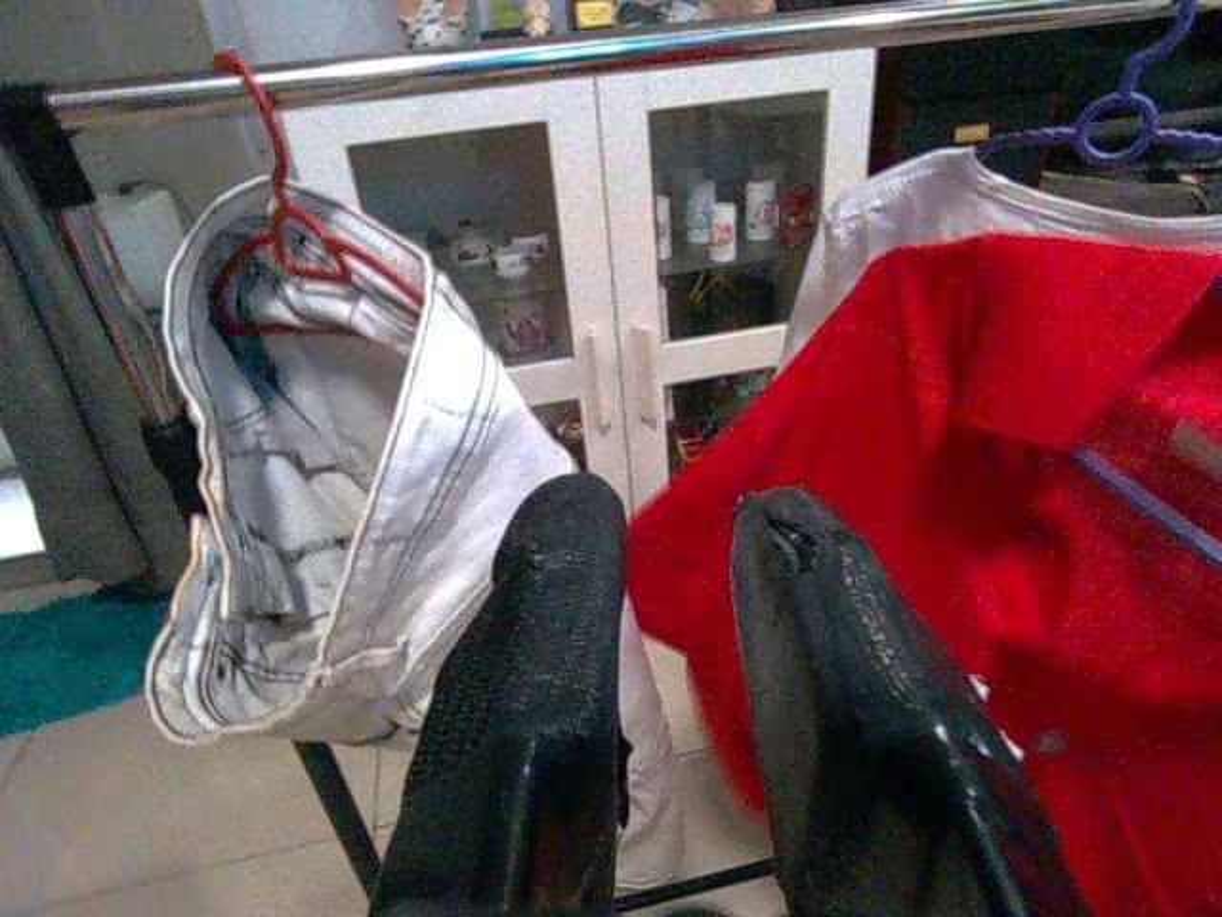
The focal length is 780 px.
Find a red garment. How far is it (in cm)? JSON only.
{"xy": [978, 358], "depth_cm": 33.4}
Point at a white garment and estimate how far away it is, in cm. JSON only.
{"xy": [396, 467], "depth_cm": 29.7}
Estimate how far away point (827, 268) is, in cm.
56.2
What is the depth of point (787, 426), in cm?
38.6
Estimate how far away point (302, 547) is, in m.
0.49
